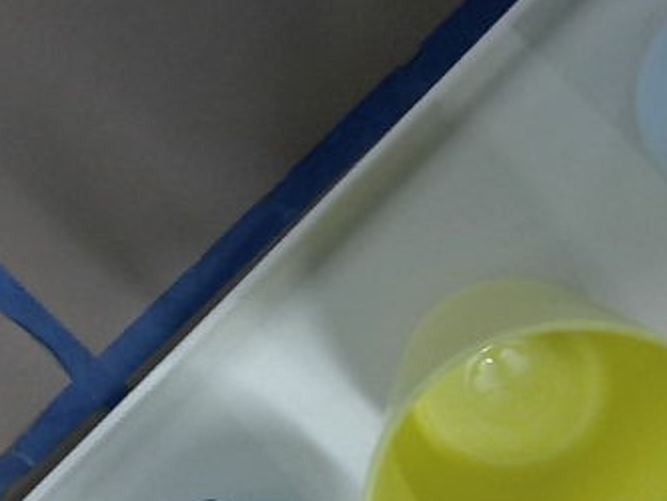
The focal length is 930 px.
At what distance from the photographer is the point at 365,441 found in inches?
9.86

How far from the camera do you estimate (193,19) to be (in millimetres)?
234

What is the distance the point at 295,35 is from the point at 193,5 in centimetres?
2.7

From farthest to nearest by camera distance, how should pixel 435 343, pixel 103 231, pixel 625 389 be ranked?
pixel 103 231 → pixel 625 389 → pixel 435 343

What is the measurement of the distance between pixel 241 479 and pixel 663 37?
0.156 meters

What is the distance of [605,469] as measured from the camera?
0.225 m

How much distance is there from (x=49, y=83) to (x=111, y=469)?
0.345ft

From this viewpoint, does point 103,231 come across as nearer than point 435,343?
No

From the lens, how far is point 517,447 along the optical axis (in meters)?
0.241

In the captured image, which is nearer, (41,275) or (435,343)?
(435,343)

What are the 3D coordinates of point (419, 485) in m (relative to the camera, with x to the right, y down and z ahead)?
(0.020, 0.055, 0.218)

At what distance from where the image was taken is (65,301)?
24.9 cm

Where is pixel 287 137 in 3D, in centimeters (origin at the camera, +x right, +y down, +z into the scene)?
(-1.2, -2.9, 23.8)

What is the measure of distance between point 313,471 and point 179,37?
0.121 m

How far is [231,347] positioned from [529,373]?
7.8 centimetres

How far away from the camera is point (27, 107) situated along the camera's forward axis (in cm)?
24.0

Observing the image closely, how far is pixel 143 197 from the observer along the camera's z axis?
24.3 centimetres

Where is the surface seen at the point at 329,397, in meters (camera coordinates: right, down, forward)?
(-0.001, 0.039, 0.249)

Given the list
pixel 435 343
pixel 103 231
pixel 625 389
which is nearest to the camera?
pixel 435 343

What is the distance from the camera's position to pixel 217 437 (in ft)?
0.827

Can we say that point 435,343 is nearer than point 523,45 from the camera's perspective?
Yes

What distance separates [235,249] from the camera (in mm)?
245

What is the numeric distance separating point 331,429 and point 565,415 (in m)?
0.061
